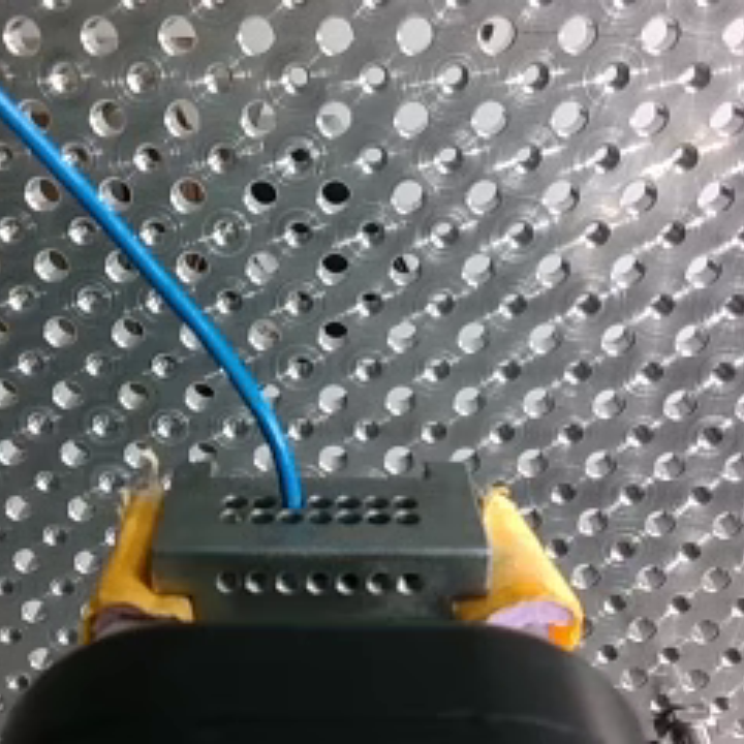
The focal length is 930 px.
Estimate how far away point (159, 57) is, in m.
0.24
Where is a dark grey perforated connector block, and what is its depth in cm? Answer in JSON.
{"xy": [370, 556], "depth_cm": 10.9}
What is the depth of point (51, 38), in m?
0.24
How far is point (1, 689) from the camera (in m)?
0.33
